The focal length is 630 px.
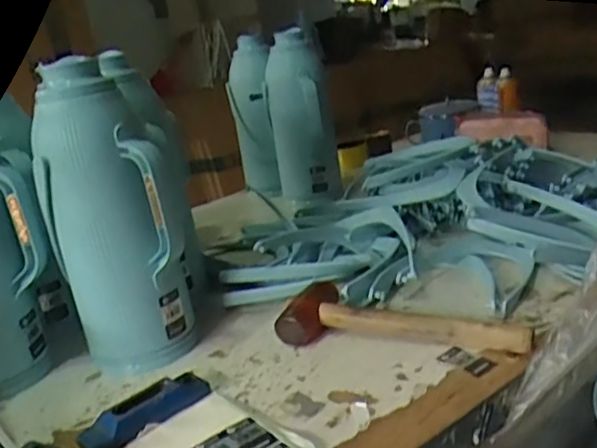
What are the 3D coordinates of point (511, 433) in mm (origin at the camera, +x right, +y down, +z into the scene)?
(216, 213, 636)

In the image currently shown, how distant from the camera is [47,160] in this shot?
691mm

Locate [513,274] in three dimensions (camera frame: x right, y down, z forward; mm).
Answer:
(319, 74, 928)

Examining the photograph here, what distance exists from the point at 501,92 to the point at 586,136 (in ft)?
1.127

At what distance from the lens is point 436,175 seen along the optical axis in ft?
3.969

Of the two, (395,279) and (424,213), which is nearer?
(395,279)

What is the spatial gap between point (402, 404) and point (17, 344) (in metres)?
0.470

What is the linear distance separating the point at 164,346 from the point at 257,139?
826mm

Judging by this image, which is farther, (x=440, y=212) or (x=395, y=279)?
(x=440, y=212)

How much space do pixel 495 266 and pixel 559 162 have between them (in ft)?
0.859

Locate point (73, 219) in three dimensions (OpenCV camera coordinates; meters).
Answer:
(-0.258, -0.005, 0.720)

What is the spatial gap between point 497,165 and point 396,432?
60.7cm

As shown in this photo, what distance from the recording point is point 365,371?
0.672 m

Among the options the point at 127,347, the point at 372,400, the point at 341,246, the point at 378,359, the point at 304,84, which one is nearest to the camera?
the point at 372,400

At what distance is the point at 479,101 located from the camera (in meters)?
1.937

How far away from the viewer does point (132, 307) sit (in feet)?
2.466

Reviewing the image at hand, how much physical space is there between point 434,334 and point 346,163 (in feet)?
3.675

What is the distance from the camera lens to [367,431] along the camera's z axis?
57.2 cm

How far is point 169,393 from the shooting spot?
0.660m

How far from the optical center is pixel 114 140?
0.698m

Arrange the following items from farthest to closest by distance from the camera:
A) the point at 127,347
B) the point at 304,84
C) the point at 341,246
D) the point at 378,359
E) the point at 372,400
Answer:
the point at 304,84 > the point at 341,246 > the point at 127,347 > the point at 378,359 > the point at 372,400

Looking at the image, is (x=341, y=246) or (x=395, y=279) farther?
(x=341, y=246)

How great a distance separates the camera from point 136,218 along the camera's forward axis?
725mm
